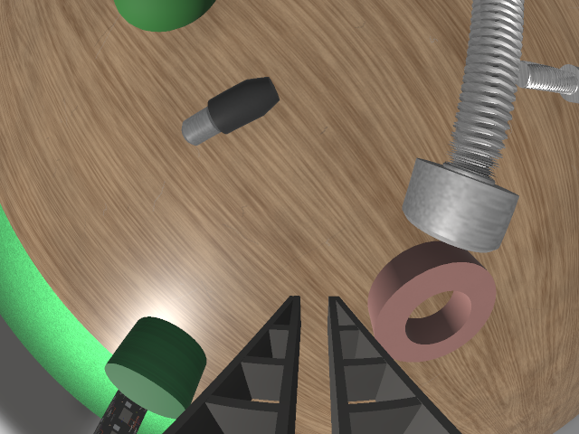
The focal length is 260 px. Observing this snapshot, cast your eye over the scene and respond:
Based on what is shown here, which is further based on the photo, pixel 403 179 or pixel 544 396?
pixel 544 396

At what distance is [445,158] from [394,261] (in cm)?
4.8

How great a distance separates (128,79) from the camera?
87mm

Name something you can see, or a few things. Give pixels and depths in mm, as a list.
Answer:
- bolt (489, 86): 51 mm
- cylinder (157, 366): 105 mm
- plug (231, 109): 76 mm

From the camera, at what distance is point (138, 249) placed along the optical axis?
0.384ft

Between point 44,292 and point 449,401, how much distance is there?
7.061 feet

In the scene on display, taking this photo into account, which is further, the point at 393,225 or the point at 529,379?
the point at 529,379

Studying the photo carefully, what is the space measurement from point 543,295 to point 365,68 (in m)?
0.174

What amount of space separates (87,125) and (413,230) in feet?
0.534

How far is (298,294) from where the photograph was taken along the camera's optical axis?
115 mm

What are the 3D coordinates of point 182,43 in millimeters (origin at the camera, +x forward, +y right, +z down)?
(81, -45, -68)

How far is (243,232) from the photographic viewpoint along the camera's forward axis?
0.106 meters

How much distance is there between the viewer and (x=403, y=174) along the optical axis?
0.090m

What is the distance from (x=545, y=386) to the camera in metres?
0.146

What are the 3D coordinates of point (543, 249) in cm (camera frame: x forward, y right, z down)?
(9.2, 14.0, 1.8)

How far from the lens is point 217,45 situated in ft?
0.264

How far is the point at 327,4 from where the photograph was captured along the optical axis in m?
0.071
